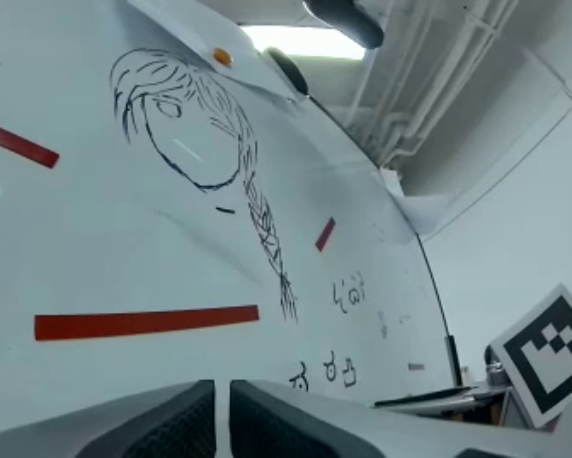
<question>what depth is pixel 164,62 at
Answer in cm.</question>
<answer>21 centimetres</answer>
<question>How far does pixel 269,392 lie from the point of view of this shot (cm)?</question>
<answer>9 centimetres</answer>
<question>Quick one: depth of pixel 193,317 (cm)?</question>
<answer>12 centimetres</answer>
